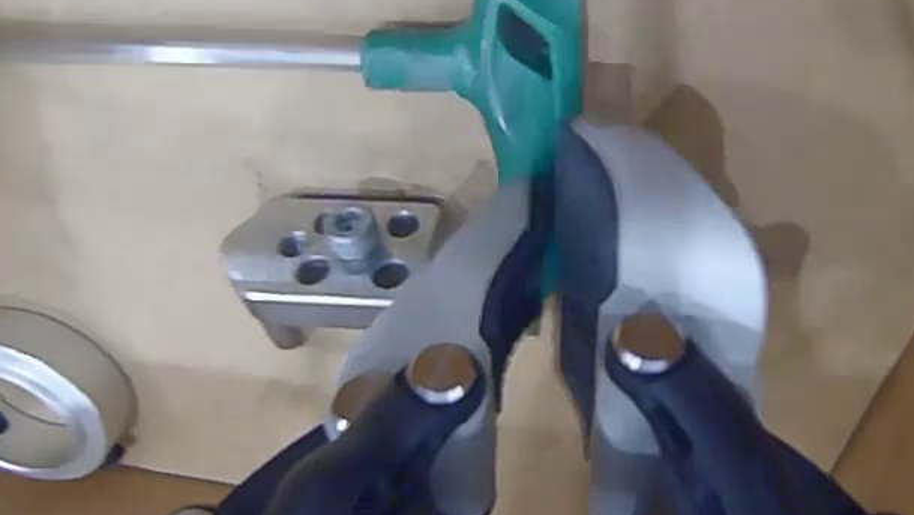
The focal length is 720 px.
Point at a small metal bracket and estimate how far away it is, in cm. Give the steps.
Pixel: (318, 259)
Edges: (234, 286), (442, 228)
Size in pixels = √((442 − 234)² + (286 − 228)²) = 216 px
Real size ≈ 4.0 cm
Depth = focal length × real size / size in pixels = 720 × 4.0 / 216 = 13.3 cm
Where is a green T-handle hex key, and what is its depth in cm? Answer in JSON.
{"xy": [511, 60], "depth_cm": 11.7}
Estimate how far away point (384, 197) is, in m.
0.150
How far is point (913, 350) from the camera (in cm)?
16.6
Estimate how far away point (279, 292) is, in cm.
13.1
